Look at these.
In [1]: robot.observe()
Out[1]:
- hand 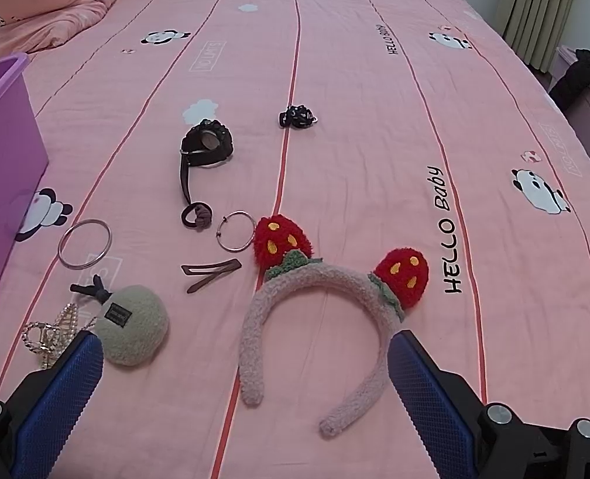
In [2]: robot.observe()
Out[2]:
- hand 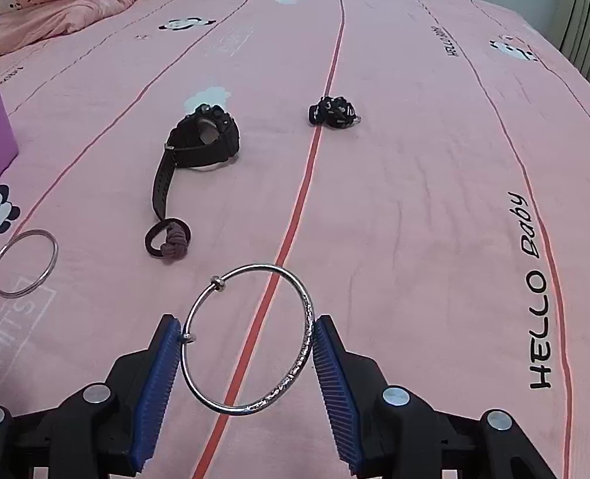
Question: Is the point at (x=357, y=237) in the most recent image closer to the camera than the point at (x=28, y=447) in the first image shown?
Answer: No.

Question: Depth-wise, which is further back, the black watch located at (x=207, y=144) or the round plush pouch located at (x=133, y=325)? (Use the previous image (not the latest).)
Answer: The black watch.

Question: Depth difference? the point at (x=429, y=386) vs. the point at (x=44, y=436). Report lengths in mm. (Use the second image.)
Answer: 149 millimetres.

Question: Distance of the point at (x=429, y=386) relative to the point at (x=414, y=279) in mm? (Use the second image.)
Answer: 80 millimetres.

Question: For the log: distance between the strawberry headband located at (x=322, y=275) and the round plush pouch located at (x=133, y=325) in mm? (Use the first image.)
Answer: 183 millimetres.

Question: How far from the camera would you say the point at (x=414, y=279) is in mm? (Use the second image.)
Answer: 255 millimetres.

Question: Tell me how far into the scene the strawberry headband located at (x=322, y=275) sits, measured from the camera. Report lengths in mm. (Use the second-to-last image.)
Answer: 348 millimetres.

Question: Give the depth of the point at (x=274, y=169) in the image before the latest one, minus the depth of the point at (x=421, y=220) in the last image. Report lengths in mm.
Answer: 178 millimetres.

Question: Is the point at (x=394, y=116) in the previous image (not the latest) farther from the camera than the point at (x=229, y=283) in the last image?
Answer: Yes.

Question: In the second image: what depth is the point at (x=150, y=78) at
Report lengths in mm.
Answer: 470 millimetres.

